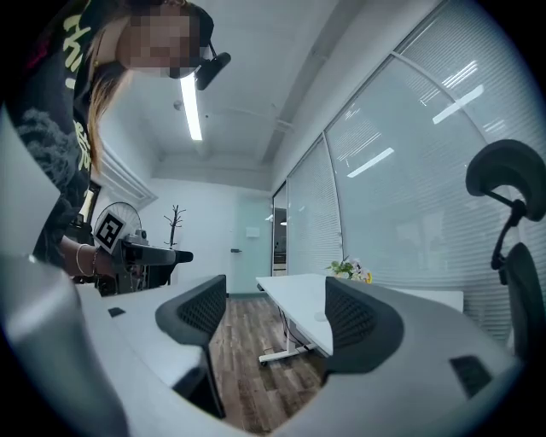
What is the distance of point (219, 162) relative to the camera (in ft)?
9.759

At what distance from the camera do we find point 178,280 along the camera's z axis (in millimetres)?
2004

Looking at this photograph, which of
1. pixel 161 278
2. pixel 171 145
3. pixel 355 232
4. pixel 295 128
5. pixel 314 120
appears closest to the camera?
pixel 161 278

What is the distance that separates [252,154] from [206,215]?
1911 mm

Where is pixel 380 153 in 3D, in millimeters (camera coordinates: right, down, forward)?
(716, -419, 666)

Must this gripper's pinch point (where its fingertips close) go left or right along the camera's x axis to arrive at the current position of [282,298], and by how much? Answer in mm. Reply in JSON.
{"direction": "right", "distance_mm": 55}

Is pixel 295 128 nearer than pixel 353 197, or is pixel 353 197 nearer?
pixel 353 197

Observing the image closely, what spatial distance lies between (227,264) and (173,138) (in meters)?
3.086

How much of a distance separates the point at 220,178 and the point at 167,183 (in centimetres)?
128.3

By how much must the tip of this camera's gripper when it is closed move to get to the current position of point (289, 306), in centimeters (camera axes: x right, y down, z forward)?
(7.8, 35.4, 39.0)

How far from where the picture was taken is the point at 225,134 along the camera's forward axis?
246.2 cm

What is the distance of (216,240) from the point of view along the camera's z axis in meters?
2.446

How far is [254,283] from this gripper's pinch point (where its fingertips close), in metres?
2.709

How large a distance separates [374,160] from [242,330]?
2114mm

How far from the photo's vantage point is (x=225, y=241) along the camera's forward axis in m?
2.495

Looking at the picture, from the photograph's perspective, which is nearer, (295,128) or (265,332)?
(265,332)

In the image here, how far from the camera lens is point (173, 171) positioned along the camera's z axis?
100.94 inches

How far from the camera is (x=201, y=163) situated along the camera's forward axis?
2.834 metres

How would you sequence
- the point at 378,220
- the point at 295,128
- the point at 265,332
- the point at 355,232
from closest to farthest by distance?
the point at 378,220 → the point at 355,232 → the point at 265,332 → the point at 295,128

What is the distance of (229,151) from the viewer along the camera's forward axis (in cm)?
298.7

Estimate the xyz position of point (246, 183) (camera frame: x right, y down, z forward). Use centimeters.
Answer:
(-64.8, -78.5, 302.6)

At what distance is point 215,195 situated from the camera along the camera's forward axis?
2.700m

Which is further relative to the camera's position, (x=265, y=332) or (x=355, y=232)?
(x=265, y=332)

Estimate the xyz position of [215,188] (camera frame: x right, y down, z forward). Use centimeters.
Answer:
(-133.4, -62.3, 275.7)

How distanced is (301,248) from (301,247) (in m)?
0.021

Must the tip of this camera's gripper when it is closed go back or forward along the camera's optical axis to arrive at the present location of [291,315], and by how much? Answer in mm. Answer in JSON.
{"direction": "forward", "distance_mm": 307}

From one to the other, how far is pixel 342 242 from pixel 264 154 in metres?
2.767
